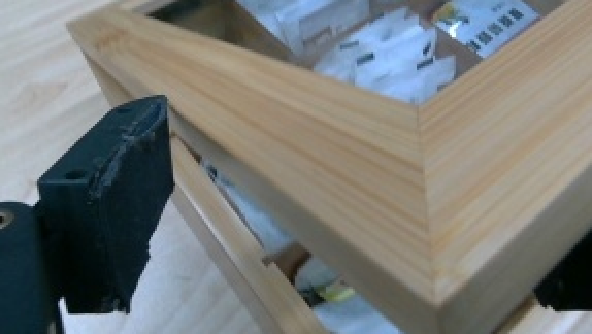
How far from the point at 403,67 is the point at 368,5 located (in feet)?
0.169

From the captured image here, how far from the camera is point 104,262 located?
7.6cm

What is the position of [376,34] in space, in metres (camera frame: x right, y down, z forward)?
(0.040, -0.066, 0.219)

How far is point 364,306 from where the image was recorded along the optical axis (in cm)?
17.7

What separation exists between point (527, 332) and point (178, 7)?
212mm

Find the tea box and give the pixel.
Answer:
(337, 147)

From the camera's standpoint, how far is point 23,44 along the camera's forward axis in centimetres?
32.3

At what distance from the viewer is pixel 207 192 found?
0.175m

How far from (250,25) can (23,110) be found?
0.171 meters

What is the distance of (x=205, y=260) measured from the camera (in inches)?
9.32

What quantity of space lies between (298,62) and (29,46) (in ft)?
0.747

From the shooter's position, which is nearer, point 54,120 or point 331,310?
point 331,310

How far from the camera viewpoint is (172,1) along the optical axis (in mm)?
226

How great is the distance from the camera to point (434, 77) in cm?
21.2

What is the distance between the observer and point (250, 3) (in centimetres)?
24.8

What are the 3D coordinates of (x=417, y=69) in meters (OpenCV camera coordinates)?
(0.058, -0.047, 0.212)

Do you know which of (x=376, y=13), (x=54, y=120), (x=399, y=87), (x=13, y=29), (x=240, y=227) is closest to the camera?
(x=240, y=227)

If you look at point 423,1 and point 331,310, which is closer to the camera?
point 331,310
